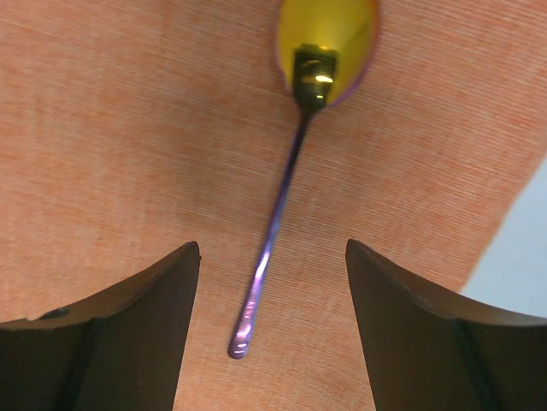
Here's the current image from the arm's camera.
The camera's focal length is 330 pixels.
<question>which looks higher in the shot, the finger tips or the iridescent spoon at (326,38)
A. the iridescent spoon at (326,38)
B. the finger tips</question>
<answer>A.</answer>
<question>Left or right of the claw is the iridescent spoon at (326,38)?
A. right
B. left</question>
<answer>A.</answer>
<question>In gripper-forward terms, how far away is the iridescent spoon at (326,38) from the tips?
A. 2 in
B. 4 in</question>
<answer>A.</answer>
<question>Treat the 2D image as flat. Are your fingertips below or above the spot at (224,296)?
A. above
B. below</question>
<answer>A.</answer>
